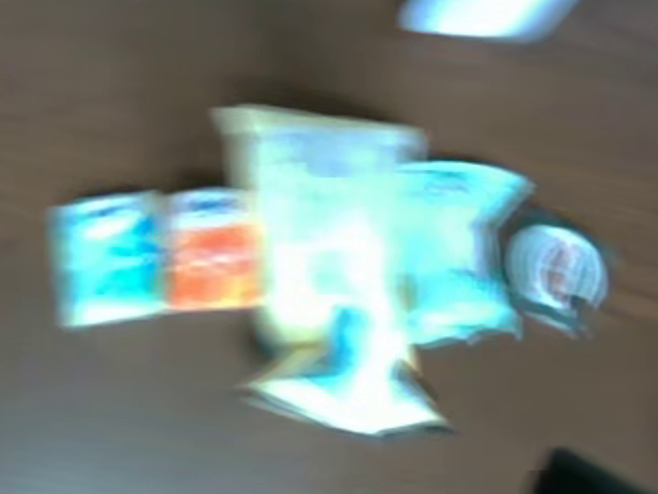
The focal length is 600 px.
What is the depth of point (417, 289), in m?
0.387
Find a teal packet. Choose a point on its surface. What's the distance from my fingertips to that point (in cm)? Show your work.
Where the fingertips would meet: pixel (247, 484), depth ≈ 9.5 cm
Teal packet: pixel (105, 227), depth ≈ 35.0 cm
Forward = object depth - fingertip depth = 35.0 - 9.5 = 25.5 cm
Right of the fingertips ≈ -8.7 cm
Down from the fingertips ≈ -6.1 cm
Straight-line distance = √(forward² + right² + down²) = √(25.5² + (-8.7)² + (-6.1)²) = 27.6 cm
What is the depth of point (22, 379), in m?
0.361
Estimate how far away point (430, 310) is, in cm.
37.6
